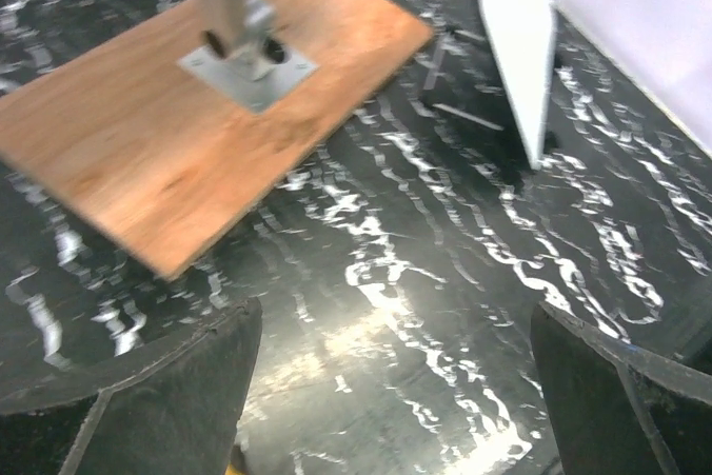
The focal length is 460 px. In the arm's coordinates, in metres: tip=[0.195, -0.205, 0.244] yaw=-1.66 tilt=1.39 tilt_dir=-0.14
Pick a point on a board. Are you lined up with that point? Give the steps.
Board: at (150, 154)
Going straight down, the gripper lands at: (316, 420)
Offset right in the picture ≈ -0.167 m
Offset up in the picture ≈ 0.213 m
Picture right, in the arm's axes = (cos(yaw), sin(yaw)) = (cos(-1.66), sin(-1.66)) = (-0.089, -0.996)
Picture up, in the arm's axes = (-sin(yaw), cos(yaw)) = (0.996, -0.089)
Move = offset right * picture right + offset up * picture up = -0.167 * (-0.089, -0.996) + 0.213 * (0.996, -0.089) = (0.227, 0.147) m
New position = tip + move = (0.195, -0.205) + (0.227, 0.147) = (0.422, -0.058) m
Length of the move = sqrt(0.227^2 + 0.147^2) = 0.270 m
Lined up (within 0.02 m)? 0.270 >= 0.02, so no
